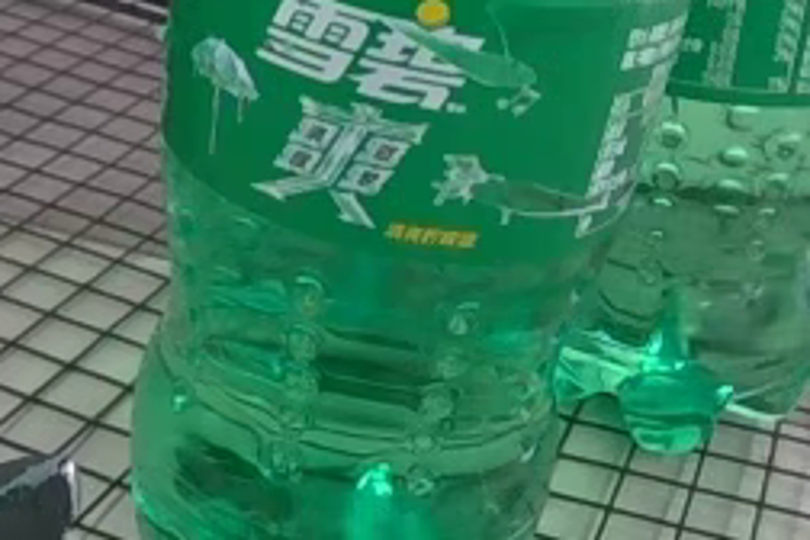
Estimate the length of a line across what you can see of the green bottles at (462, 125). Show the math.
Actual size ≈ 6.4 cm
Endpoints: (165, 100), (649, 142)
Size in pixels = √((649 - 165)² + (142 - 100)²) = 486 px
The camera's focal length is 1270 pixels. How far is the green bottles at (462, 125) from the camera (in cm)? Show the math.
Distance from the camera = focal length × actual size / size in pixels = 1270 × 6.4 / 486 = 16.7 cm
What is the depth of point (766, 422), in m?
0.280
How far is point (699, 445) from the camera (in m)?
0.266
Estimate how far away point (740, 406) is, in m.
0.266
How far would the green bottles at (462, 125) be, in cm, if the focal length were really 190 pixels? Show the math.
Distance from the camera = focal length × actual size / size in pixels = 190 × 6.4 / 486 = 2.5 cm
